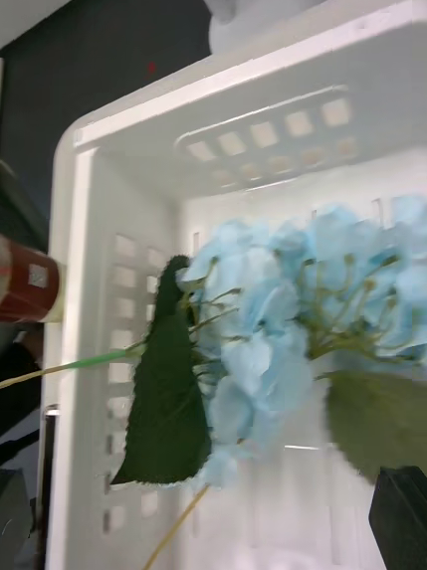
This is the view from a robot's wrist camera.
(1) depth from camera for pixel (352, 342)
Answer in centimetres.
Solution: About 24.4 cm.
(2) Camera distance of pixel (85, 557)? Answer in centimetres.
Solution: About 26.1 cm.
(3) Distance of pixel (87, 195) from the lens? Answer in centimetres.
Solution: About 29.6 cm.
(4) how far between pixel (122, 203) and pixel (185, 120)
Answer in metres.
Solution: About 0.096 m.
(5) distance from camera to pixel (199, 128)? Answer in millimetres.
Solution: About 277 mm.
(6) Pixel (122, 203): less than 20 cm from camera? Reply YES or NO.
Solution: NO.
